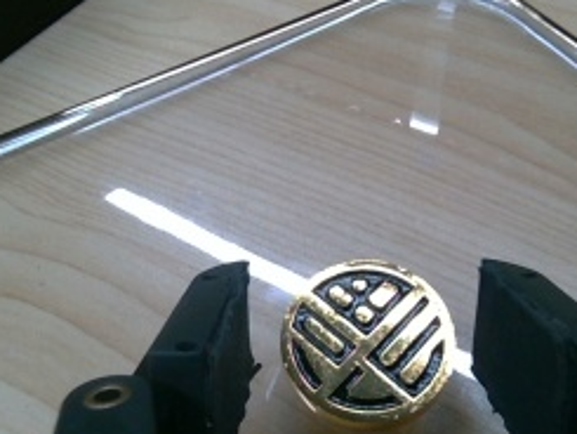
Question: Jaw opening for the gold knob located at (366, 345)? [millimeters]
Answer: 28 millimeters

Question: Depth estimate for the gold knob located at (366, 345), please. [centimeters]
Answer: 9.3 centimeters

